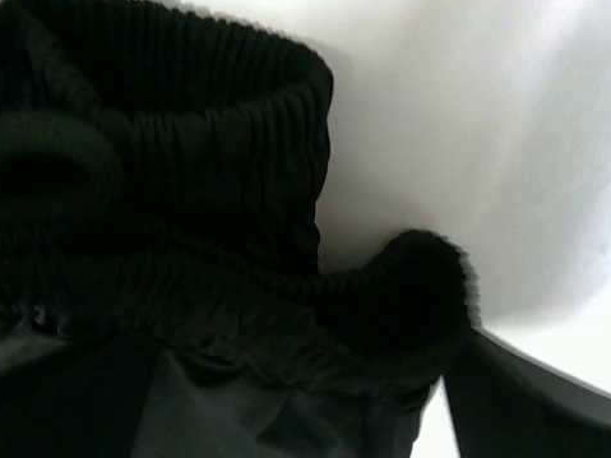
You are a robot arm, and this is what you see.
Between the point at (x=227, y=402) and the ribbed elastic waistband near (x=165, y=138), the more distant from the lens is the point at (x=227, y=402).
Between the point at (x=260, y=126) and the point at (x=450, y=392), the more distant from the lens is the point at (x=450, y=392).
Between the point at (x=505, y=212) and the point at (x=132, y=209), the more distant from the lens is the point at (x=505, y=212).
